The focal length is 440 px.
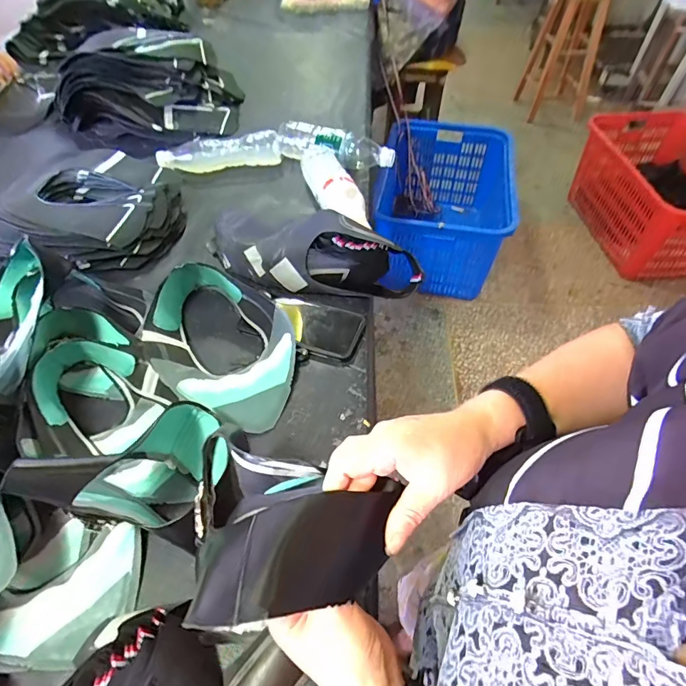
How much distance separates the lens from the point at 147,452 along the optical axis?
1.533 ft

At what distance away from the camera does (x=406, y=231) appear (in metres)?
1.378

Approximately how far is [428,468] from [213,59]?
1.046 meters

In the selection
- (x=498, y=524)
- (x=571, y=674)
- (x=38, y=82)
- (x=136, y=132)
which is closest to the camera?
(x=571, y=674)

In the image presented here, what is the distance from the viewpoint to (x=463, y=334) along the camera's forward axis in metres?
1.506

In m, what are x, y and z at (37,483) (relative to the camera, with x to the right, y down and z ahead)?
(-0.232, 0.107, 0.336)

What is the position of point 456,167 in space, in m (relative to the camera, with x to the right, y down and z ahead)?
(0.459, -0.706, 1.782)

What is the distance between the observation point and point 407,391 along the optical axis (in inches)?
54.43

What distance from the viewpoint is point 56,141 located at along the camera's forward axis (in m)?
0.931

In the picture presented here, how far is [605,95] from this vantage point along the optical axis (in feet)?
7.589

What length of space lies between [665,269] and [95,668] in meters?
1.921

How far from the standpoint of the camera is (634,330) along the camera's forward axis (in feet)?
1.097

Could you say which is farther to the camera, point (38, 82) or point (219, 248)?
point (38, 82)

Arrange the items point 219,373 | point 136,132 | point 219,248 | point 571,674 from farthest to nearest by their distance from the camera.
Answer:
point 136,132 > point 219,248 > point 219,373 > point 571,674

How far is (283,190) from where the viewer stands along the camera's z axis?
2.676 feet

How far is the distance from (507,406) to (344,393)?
10.39 inches

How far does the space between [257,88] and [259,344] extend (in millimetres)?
923

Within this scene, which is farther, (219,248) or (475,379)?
(475,379)

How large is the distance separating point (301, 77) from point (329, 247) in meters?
0.761

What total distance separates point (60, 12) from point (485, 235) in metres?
1.290

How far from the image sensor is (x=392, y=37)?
5.665ft

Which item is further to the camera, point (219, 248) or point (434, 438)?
point (219, 248)

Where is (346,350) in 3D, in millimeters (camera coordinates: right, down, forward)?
(4, 10, 578)
